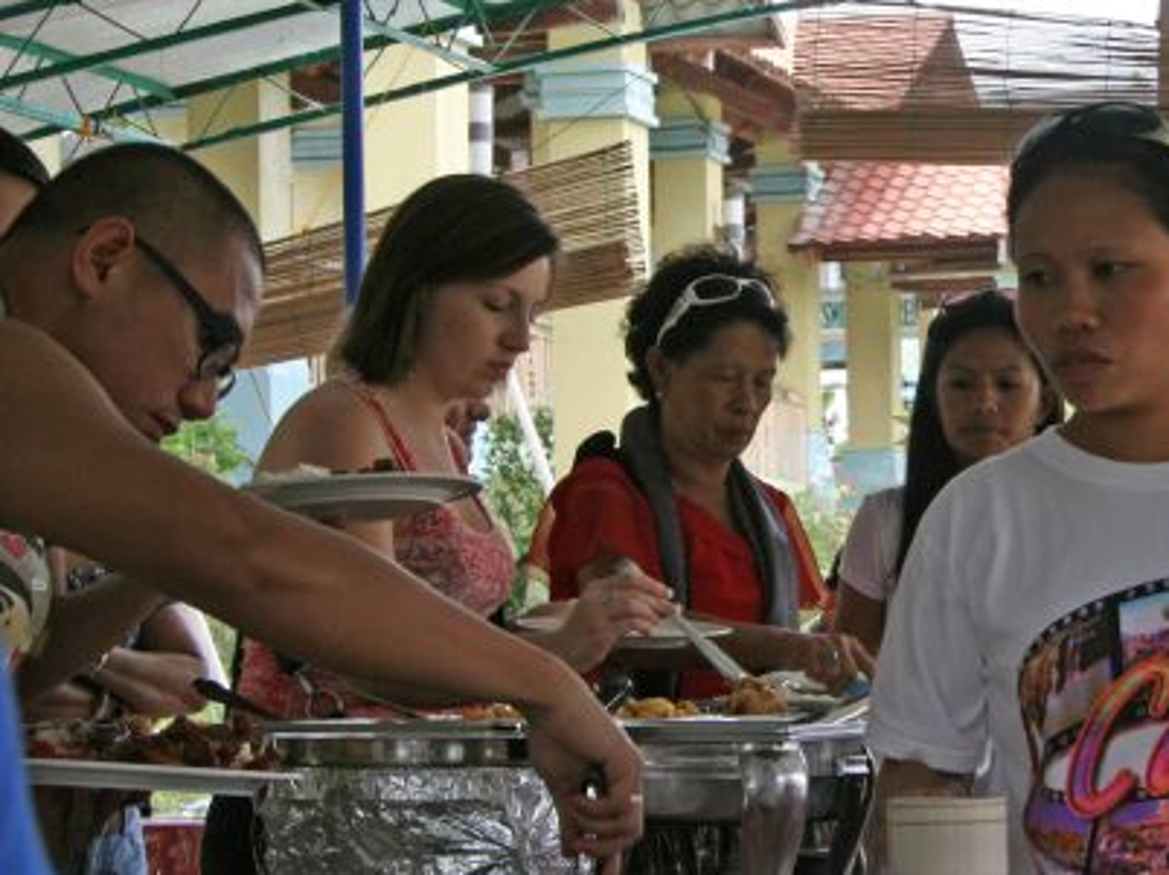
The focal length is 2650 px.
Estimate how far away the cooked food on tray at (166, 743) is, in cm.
279.9
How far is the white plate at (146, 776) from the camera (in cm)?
216.0
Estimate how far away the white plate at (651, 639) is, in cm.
312.5
